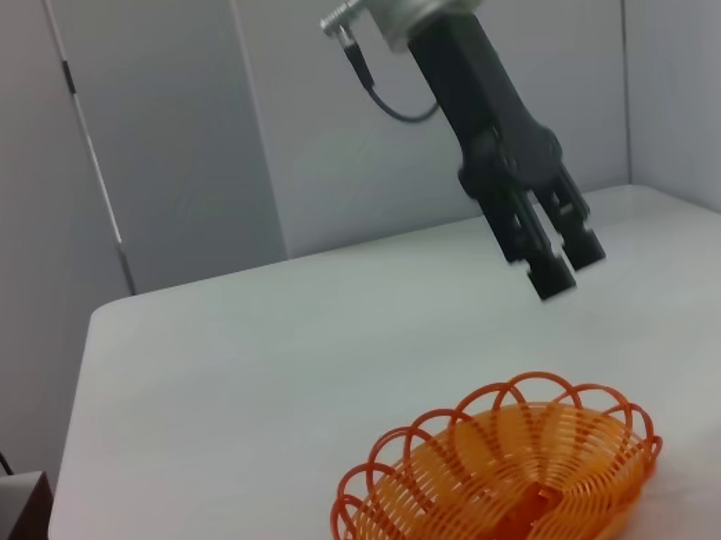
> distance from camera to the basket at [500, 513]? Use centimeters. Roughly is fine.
Approximately 43cm.
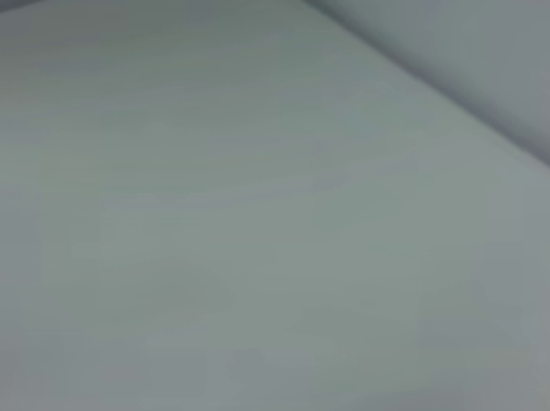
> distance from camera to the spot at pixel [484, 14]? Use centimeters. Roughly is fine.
Approximately 53cm.
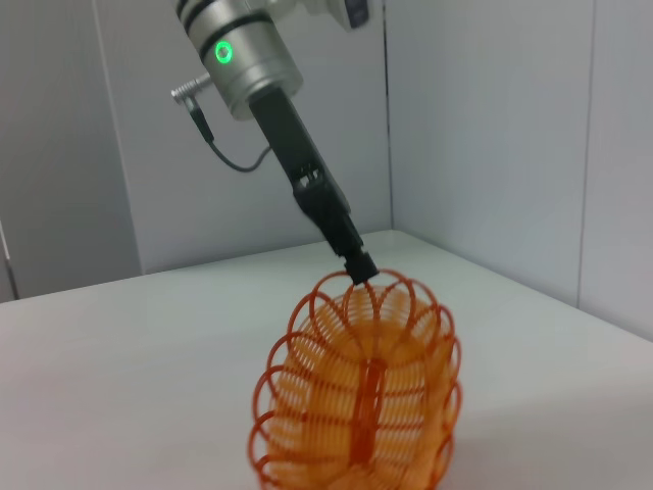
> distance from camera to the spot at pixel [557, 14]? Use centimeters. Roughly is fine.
Approximately 63cm.
